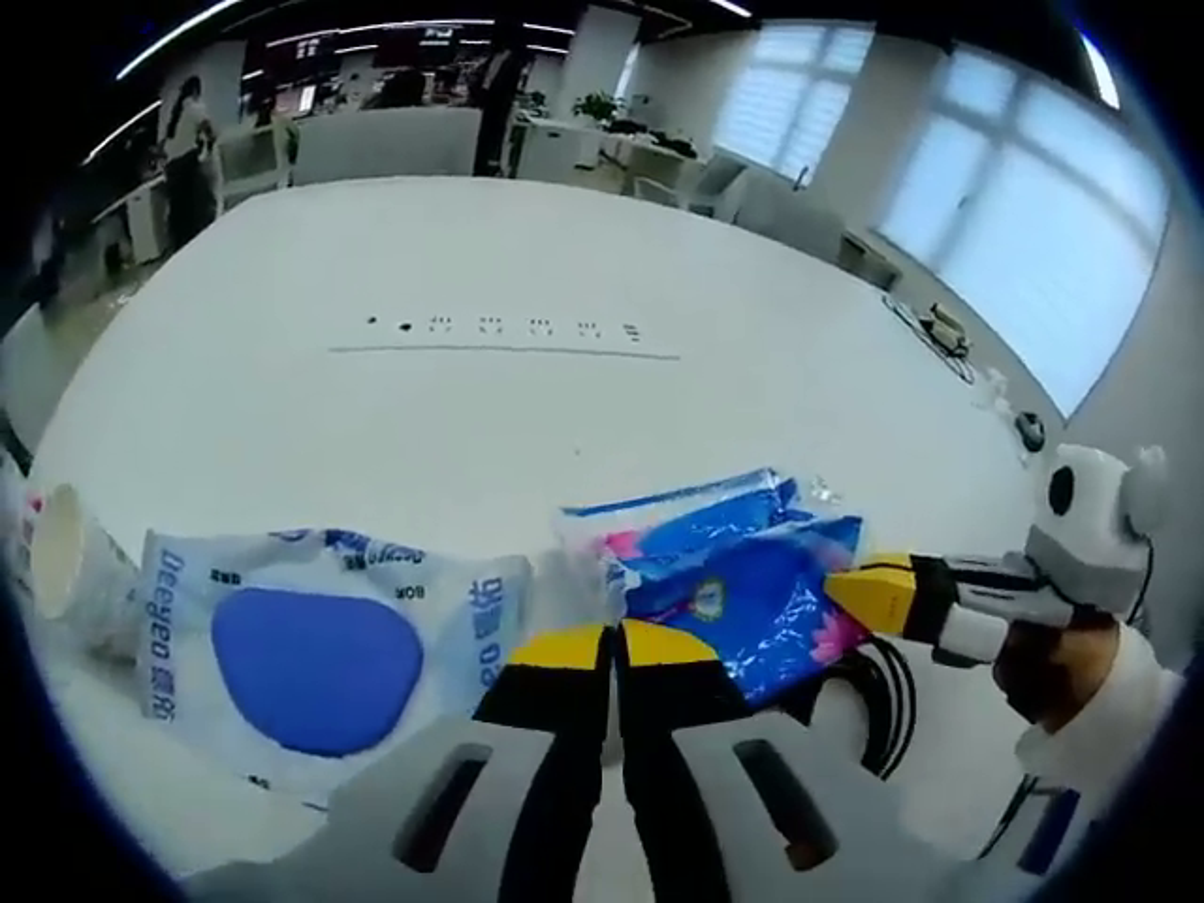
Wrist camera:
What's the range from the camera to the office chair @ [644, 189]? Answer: 204.8 cm.
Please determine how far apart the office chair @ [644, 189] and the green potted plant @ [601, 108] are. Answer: 134.5 cm.
